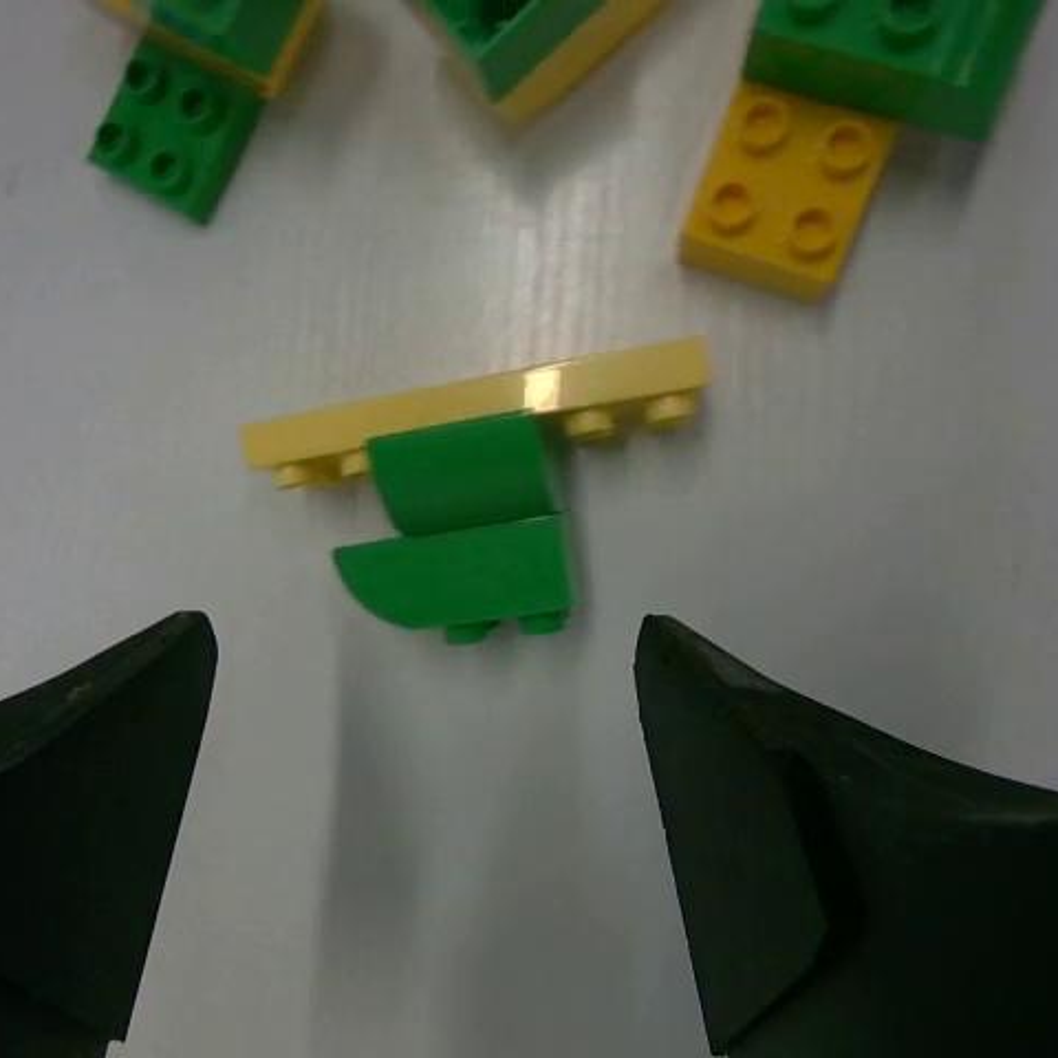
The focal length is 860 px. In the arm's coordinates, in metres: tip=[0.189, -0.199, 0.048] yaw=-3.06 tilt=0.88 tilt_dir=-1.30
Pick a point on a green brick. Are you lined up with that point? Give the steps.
Green brick: at (929, 65)
Going straight down, the gripper lands at: (453, 618)
Offset right in the picture ~ 0.085 m
Offset up in the picture ~ 0.096 m
Picture right, in the arm's axes = (cos(yaw), sin(yaw)) = (cos(-3.06), sin(-3.06)) = (-0.997, -0.082)
Picture up, in the arm's axes = (-sin(yaw), cos(yaw)) = (0.082, -0.997)
Move = offset right * picture right + offset up * picture up = 0.085 * (-0.997, -0.082) + 0.096 * (0.082, -0.997) = (-0.077, -0.103) m
Goal = tip + move = (0.189, -0.199) + (-0.077, -0.103) = (0.112, -0.302) m
Length of the move = sqrt((-0.077)**2 + (-0.103)**2) = 0.129 m
Lined up (within 0.02 m)? 0.129 >= 0.02, so no
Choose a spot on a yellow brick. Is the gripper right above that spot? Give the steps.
Yellow brick: at (772, 221)
Going straight down, the gripper lands at: (453, 618)
Offset right in the picture ~ 0.062 m
Offset up in the picture ~ 0.077 m
Picture right, in the arm's axes = (cos(yaw), sin(yaw)) = (cos(-3.06), sin(-3.06)) = (-0.997, -0.082)
Picture up, in the arm's axes = (-sin(yaw), cos(yaw)) = (0.082, -0.997)
Move = offset right * picture right + offset up * picture up = 0.062 * (-0.997, -0.082) + 0.077 * (0.082, -0.997) = (-0.056, -0.082) m
Goal = tip + move = (0.189, -0.199) + (-0.056, -0.082) = (0.133, -0.281) m
Length of the move = sqrt((-0.056)**2 + (-0.082)**2) = 0.099 m
Lined up (within 0.02 m)? 0.099 >= 0.02, so no
